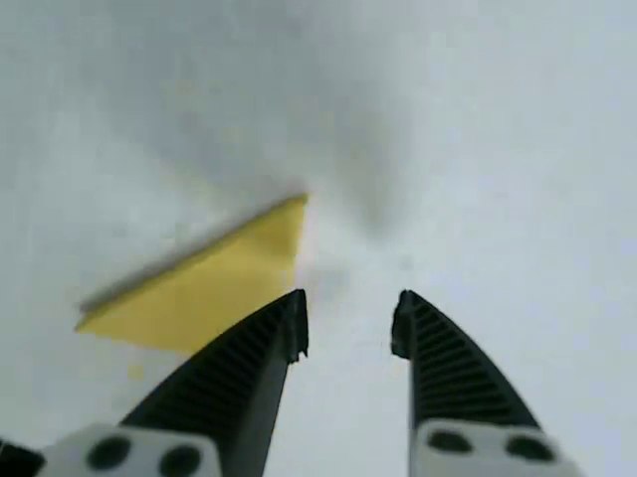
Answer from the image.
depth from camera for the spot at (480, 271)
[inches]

6.6 in.

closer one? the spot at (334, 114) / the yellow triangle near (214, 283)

The spot at (334, 114).

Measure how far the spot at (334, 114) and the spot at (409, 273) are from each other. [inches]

2.6 in.

